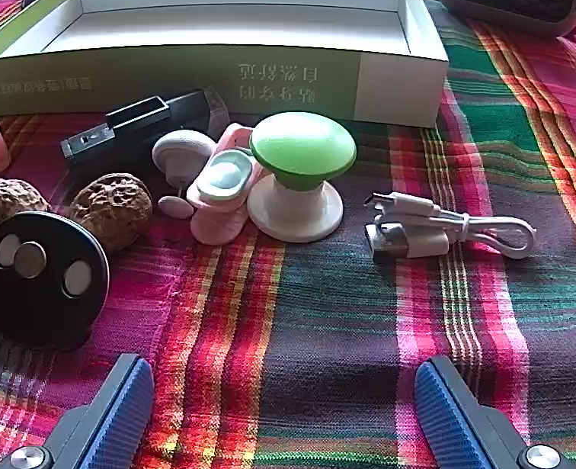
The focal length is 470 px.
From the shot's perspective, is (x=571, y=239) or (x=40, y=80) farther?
(x=40, y=80)

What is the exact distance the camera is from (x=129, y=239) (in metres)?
0.14

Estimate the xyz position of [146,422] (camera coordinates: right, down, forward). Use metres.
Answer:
(-0.037, 0.050, 0.113)

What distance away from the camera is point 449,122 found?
8.13 inches

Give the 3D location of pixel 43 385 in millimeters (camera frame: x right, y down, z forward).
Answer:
(-71, 44, 118)

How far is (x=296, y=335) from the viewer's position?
0.13m

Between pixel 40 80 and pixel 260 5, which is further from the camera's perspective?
pixel 260 5

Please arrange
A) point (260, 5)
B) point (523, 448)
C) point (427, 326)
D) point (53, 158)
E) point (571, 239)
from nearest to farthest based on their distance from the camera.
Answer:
point (523, 448)
point (427, 326)
point (571, 239)
point (53, 158)
point (260, 5)

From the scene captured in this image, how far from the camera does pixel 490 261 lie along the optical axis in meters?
0.15

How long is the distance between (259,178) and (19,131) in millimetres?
136

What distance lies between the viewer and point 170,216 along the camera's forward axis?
0.16 metres

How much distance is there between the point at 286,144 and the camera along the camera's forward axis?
14.3 centimetres

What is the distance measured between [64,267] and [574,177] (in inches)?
8.15

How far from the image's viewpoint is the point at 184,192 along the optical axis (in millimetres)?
163

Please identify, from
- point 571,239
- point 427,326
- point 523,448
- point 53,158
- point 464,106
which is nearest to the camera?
point 523,448

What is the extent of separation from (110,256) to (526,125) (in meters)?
0.20

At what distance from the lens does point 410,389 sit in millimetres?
121

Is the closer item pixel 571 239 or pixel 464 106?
pixel 571 239

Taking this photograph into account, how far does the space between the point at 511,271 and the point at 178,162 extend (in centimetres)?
12.2

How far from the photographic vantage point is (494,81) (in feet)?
0.79

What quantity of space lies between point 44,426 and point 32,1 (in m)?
0.38

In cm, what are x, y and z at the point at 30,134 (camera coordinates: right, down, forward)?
(-12.5, -4.9, 20.1)

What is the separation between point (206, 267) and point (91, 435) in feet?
0.25
